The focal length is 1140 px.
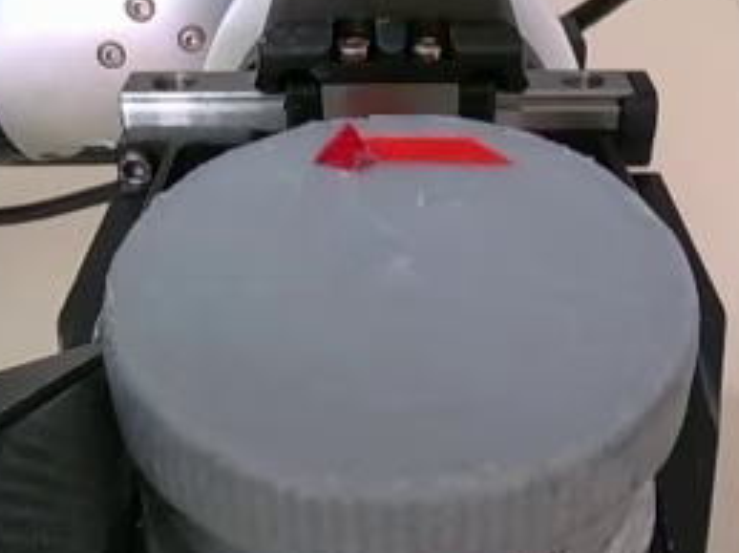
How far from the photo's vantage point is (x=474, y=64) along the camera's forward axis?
146 millimetres

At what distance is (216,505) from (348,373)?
13 mm

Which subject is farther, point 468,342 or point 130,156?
point 130,156

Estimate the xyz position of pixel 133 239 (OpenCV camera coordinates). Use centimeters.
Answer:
(-2.0, -0.3, 9.7)

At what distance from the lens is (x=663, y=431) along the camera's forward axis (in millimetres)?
82

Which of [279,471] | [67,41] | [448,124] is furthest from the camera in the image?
[67,41]

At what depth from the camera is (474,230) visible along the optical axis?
0.096 m

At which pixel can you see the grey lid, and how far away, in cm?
(399,339), 8.5 cm

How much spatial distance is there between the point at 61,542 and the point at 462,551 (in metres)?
0.028

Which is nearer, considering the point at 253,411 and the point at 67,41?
the point at 253,411

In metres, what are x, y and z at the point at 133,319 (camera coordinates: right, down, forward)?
(-0.018, 0.003, 0.089)

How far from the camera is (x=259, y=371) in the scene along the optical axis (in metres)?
0.083

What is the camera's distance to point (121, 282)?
93 mm

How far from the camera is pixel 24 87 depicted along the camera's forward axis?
0.231 meters

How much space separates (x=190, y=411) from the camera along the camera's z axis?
80 millimetres

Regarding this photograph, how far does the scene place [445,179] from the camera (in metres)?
0.103
